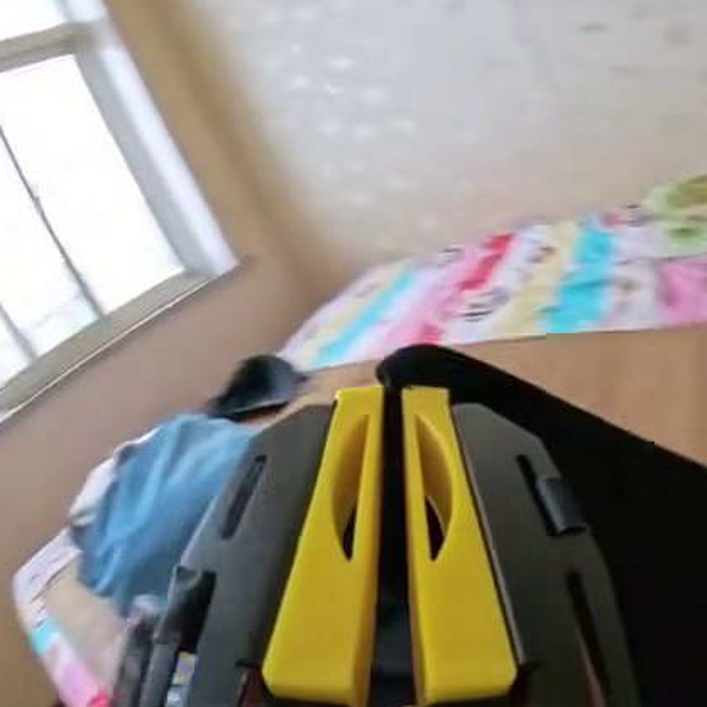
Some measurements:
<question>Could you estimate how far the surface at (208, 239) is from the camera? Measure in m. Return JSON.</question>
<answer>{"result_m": 1.89}</answer>
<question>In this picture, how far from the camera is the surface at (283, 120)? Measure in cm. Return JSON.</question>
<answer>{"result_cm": 174}</answer>
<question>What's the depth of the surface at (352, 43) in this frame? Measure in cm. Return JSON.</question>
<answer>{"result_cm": 143}</answer>
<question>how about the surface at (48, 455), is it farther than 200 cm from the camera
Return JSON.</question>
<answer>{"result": false}</answer>
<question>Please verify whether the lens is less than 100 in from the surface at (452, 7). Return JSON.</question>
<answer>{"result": true}</answer>
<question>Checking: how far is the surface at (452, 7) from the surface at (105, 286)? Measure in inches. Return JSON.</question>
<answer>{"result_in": 60}</answer>
